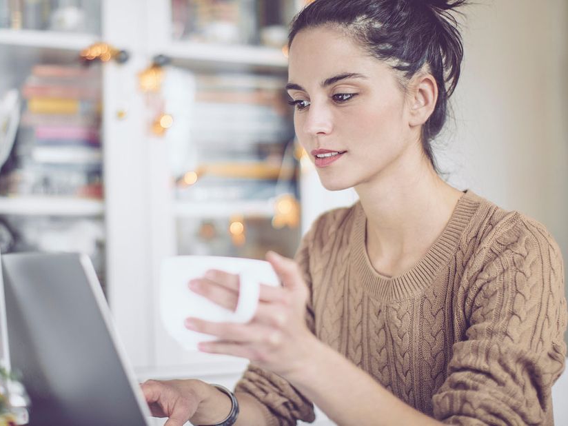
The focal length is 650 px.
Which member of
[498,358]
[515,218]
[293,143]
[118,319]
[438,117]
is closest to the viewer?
[498,358]

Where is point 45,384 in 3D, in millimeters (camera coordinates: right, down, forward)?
(-243, 175, 652)

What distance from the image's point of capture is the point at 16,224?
169 cm

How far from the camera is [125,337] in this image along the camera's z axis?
171 centimetres

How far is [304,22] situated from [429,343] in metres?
0.56

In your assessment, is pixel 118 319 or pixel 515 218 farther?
pixel 118 319

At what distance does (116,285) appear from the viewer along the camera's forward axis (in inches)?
67.2

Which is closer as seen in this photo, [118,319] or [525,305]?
[525,305]

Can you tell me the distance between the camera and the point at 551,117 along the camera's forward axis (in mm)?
2540

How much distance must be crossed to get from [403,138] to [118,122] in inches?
37.2

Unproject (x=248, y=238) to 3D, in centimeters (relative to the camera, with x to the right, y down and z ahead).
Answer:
(-11, 8, 200)

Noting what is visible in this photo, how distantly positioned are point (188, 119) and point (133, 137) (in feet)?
0.70

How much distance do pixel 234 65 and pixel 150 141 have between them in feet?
1.30

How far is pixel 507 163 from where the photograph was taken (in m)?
2.45

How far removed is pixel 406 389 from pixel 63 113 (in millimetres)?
1204

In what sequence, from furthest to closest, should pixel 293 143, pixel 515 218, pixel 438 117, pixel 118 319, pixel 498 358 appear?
pixel 293 143
pixel 118 319
pixel 438 117
pixel 515 218
pixel 498 358

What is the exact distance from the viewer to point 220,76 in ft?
6.49

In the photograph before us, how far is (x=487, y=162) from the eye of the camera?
2.41 meters

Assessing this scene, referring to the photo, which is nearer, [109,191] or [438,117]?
[438,117]

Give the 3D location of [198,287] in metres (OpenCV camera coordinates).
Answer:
(-0.07, 0.06, 0.54)

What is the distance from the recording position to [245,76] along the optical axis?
2004 millimetres

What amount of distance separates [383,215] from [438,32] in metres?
0.32

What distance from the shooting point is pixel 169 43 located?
183 centimetres
